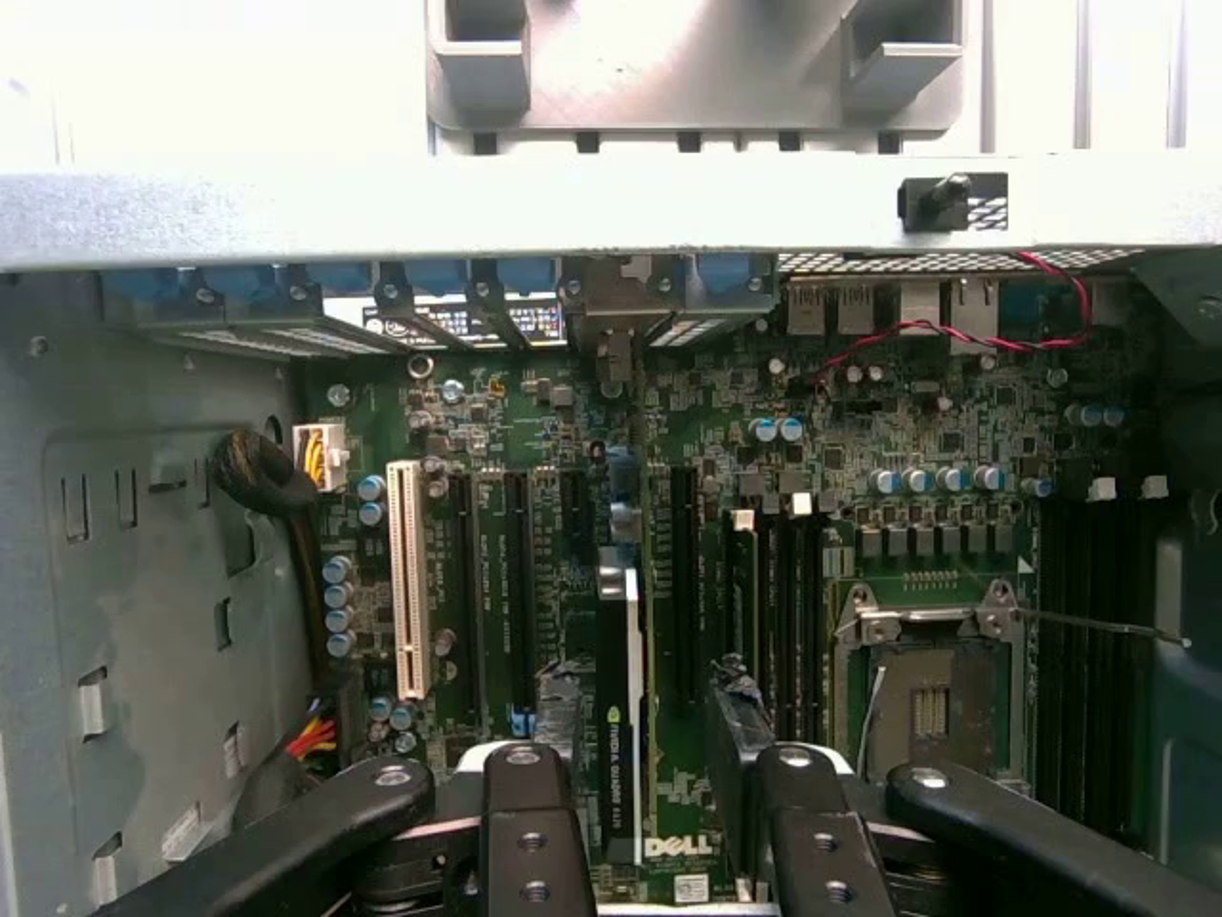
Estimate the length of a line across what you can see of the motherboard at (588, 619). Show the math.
Physical span ≈ 27.4 cm
Edge pixels: (335, 661), (1041, 544)
Span in the image = sqrt((1041 - 335)^2 + (661 - 544)^2) = 716 px
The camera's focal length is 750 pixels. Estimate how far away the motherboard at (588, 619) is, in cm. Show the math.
Depth = focal length * physical span / span in the image = 750 * 27.4 / 716 = 28.7 cm
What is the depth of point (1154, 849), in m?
0.294
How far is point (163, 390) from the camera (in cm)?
19.1
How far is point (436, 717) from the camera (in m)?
0.285
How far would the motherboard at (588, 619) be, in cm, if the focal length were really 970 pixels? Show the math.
Depth = focal length * physical span / span in the image = 970 * 27.4 / 716 = 37.1 cm
